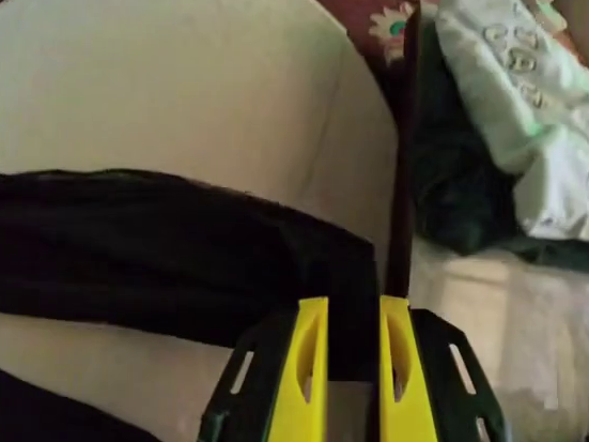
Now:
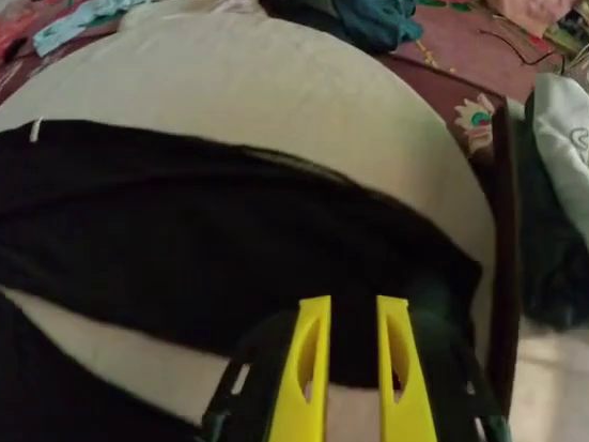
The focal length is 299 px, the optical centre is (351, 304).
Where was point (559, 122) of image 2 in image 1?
[469, 18]
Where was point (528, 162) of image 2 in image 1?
[430, 63]
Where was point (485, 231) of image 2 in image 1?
[387, 145]
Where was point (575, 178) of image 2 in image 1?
[481, 76]
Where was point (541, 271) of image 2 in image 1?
[429, 183]
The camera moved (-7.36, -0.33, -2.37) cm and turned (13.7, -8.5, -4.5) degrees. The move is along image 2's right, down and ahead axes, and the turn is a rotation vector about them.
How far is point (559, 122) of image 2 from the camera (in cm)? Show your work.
Same point in image 1: (469, 18)
Lens distortion: too large to triangulate
Estimated depth ~ 24.8 cm
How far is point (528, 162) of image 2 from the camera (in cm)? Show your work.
Same point in image 1: (430, 63)
Lens distortion: too large to triangulate
Estimated depth ~ 28.0 cm
